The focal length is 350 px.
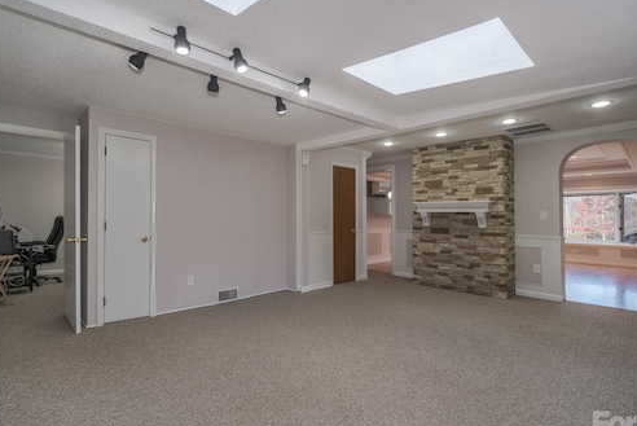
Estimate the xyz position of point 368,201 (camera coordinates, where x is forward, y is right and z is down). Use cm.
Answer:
(936, 131, -31)

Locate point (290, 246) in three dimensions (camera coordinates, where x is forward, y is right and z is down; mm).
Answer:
(5466, -438, 520)

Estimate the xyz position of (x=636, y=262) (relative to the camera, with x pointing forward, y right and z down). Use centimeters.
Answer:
(830, 732, 113)

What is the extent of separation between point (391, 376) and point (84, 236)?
10.8 feet

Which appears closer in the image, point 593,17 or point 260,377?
point 593,17

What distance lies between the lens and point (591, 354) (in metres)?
3.00

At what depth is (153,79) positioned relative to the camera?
2.88 m

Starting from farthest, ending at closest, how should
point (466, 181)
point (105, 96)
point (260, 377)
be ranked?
point (466, 181) > point (105, 96) > point (260, 377)

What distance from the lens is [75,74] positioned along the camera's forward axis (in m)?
2.75

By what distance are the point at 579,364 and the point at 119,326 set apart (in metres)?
4.16

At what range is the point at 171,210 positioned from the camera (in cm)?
422

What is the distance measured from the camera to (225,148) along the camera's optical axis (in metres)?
4.73

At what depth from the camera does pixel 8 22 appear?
6.66 feet

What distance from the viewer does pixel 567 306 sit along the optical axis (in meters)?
4.61

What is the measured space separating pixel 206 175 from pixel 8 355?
2599mm

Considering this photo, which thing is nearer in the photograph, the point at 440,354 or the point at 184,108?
the point at 440,354

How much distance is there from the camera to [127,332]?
3467 millimetres

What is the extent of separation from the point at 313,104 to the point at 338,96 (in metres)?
0.29

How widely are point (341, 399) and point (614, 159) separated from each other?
8220mm

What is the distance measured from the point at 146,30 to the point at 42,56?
1014 mm

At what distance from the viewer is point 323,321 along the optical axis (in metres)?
3.89

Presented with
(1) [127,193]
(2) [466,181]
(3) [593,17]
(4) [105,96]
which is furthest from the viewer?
(2) [466,181]

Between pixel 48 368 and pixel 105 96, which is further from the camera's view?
pixel 105 96
